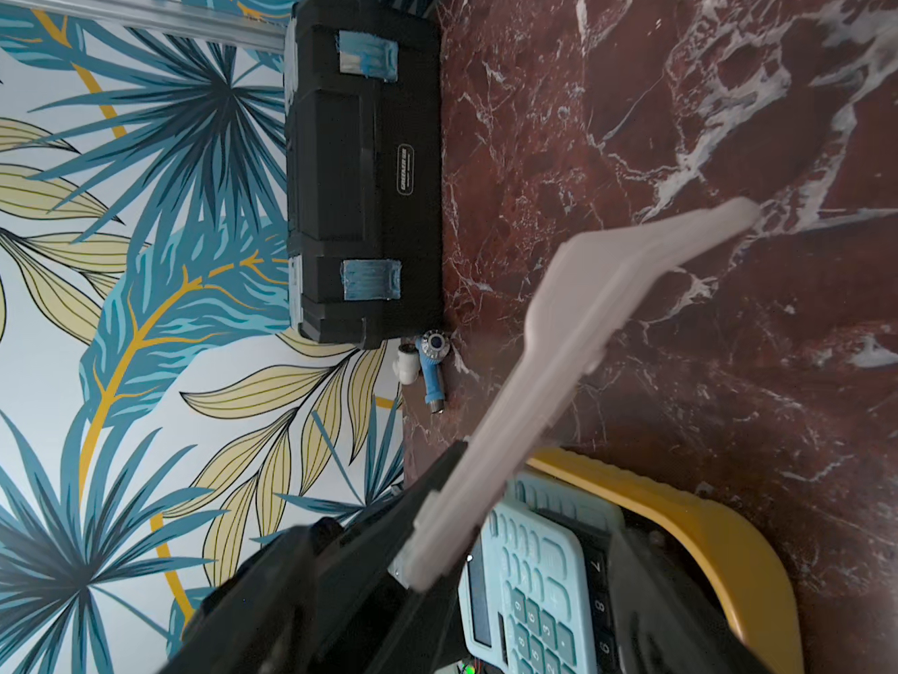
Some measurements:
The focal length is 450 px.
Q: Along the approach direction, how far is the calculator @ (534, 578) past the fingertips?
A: 13 cm from the fingertips.
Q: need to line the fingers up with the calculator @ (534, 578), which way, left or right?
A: I'd say right.
